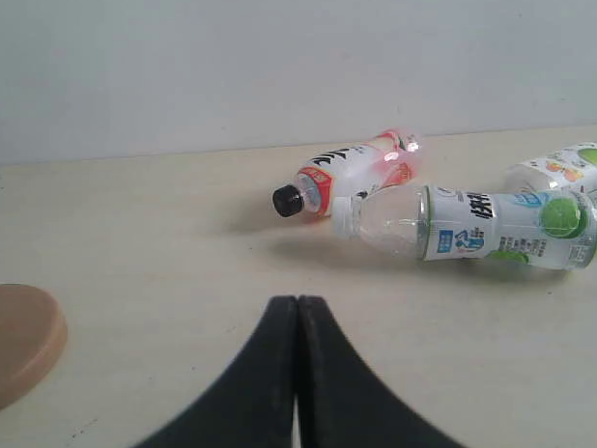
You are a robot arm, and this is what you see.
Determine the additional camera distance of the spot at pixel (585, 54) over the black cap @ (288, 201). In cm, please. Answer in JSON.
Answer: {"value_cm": 19.3}
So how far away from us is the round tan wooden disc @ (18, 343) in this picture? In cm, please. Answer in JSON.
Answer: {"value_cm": 35.3}
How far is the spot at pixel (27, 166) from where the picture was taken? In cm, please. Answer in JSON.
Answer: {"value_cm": 65.6}
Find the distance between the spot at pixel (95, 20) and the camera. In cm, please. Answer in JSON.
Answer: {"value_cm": 56.6}
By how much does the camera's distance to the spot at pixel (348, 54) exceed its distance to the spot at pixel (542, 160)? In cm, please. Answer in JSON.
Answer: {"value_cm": 14.1}
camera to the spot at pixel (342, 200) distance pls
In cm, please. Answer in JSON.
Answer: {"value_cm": 44.3}
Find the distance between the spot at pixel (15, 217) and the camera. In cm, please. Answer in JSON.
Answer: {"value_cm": 54.1}
